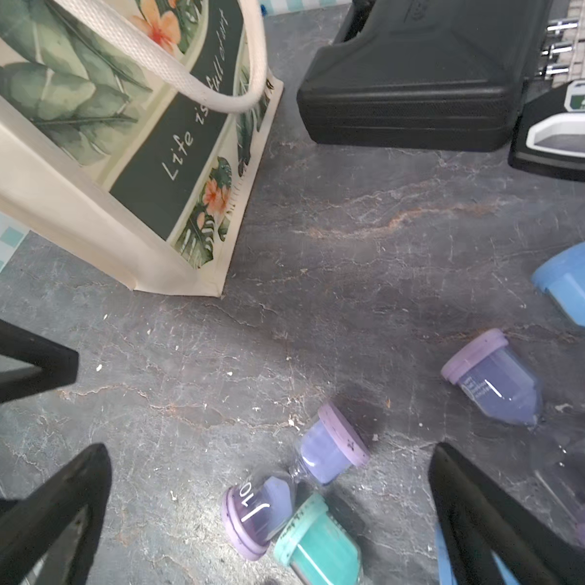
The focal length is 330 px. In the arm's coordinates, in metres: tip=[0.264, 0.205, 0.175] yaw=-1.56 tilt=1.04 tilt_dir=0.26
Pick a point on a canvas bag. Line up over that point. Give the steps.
Canvas bag: pixel (33, 114)
Where the gripper would land: (367, 479)
Offset right in the picture ≈ -0.126 m
Offset up in the picture ≈ 0.164 m
Picture right, in the arm's axes = (cos(yaw), sin(yaw)) = (cos(-1.56), sin(-1.56)) = (0.011, -1.000)
Picture up, in the arm's axes = (-sin(yaw), cos(yaw)) = (1.000, 0.011)
Move = offset right × picture right + offset up × picture up = -0.126 × (0.011, -1.000) + 0.164 × (1.000, 0.011) = (0.163, 0.128) m
New position = tip + move = (0.264, 0.205) + (0.163, 0.128) = (0.427, 0.333) m
Distance to move = √(0.163² + 0.128²) = 0.207 m
Lined up already (within 0.02 m)? 0.207 ≥ 0.02, so no
